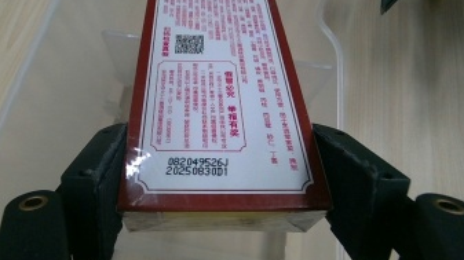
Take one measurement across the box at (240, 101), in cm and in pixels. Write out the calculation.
Real size: about 5.0 cm
Edge pixels: (132, 100), (303, 102)
Apparent size = sqrt((303 - 132)^2 + (102 - 100)^2) = 171 px
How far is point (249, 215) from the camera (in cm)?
7.3
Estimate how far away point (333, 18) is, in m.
0.24
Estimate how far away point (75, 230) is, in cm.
6.6
